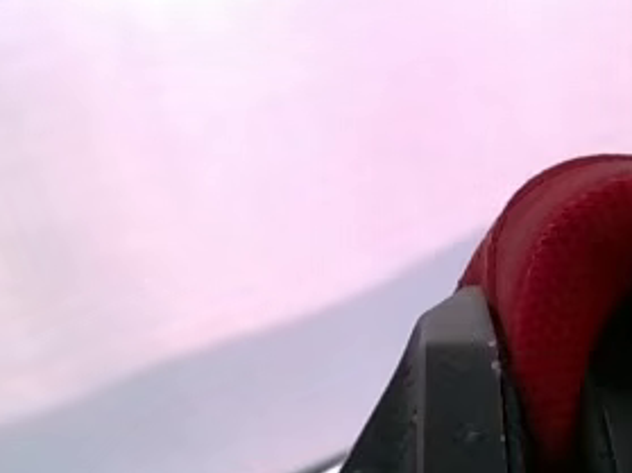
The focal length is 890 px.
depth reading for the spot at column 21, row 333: 0.779 m
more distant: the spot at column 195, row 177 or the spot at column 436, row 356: The spot at column 195, row 177
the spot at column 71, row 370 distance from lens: 0.796 m
